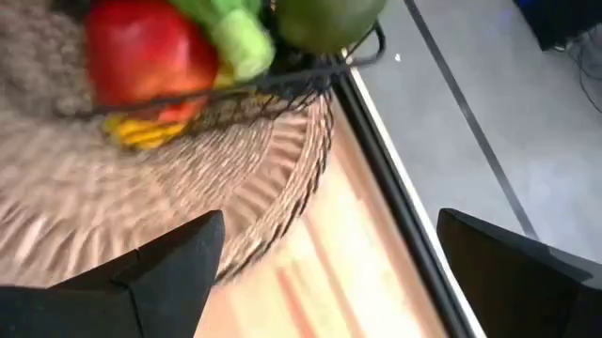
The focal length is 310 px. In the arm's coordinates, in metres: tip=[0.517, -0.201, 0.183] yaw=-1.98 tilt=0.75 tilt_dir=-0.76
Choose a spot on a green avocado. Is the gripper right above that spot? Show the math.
Green avocado: at (323, 24)
Going straight down, the gripper lands at: (257, 252)
Offset right in the picture: about 0.007 m
Offset up in the picture: about 0.119 m
Picture right, in the arm's axes = (cos(yaw), sin(yaw)) = (cos(-1.98), sin(-1.98)) = (-0.398, -0.917)
Picture up, in the arm's axes = (-sin(yaw), cos(yaw)) = (0.917, -0.398)
Move = offset right * picture right + offset up * picture up = 0.007 * (-0.398, -0.917) + 0.119 * (0.917, -0.398) = (0.106, -0.054) m
Target = tip + move = (0.517, -0.201) + (0.106, -0.054) = (0.623, -0.255) m
Length of the move = sqrt(0.106^2 + (-0.054)^2) = 0.119 m
Lined up (within 0.02 m)? 0.119 >= 0.02, so no
